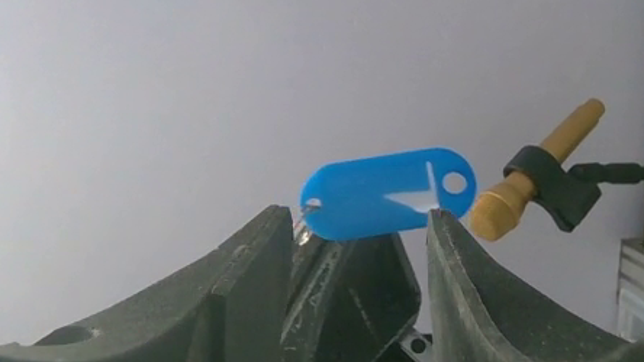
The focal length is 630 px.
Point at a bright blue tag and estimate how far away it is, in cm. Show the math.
Position in the image: (372, 194)
Edges: (303, 207), (475, 180)
Apparent span = sqrt((475 - 303)^2 + (207 - 180)^2) = 174 px
True span ≈ 4.7 cm
Depth = focal length * true span / apparent span = 630 * 4.7 / 174 = 17.0 cm
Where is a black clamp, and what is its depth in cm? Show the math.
Position in the image: (567, 197)
Edges: (521, 151), (587, 215)
Apparent span = sqrt((587 - 521)^2 + (215 - 151)^2) = 92 px
True span ≈ 9.4 cm
Depth = focal length * true span / apparent span = 630 * 9.4 / 92 = 64.4 cm
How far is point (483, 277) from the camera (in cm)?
9.5
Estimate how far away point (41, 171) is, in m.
0.787
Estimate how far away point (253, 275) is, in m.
0.102
